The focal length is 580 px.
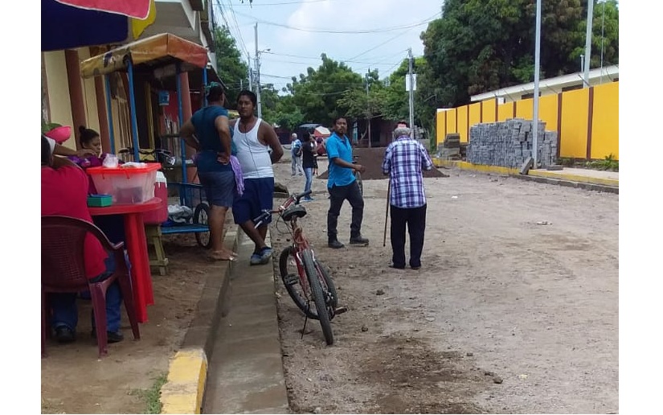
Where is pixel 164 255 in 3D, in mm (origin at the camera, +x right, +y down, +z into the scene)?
(-1569, 449, 5422)

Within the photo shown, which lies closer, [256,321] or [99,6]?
[99,6]

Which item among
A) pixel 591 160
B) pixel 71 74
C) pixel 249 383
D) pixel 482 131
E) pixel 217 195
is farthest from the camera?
pixel 482 131

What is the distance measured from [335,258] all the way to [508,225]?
3322 mm

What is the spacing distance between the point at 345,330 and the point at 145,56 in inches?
161

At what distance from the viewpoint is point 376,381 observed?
358 cm

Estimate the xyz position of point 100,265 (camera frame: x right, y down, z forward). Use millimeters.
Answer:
(-1387, 350, 3475)

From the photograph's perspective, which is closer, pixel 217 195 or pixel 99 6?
pixel 99 6

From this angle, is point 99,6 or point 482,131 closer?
point 99,6

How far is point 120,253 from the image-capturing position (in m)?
3.54

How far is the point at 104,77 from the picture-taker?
28.4 feet

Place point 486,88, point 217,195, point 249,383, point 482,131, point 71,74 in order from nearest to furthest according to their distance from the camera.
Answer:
point 249,383 < point 217,195 < point 71,74 < point 482,131 < point 486,88

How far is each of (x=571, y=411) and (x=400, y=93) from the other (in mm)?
48120

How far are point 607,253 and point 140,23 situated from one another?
551 centimetres

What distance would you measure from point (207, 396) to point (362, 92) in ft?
175

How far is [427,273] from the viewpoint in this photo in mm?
6199

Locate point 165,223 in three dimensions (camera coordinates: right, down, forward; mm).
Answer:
(-1720, 163, 6004)

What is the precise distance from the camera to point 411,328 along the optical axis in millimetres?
4504

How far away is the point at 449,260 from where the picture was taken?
6734mm

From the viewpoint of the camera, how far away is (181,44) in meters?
6.61

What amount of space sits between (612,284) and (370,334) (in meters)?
2.51

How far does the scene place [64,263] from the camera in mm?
3361

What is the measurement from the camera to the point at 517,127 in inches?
772
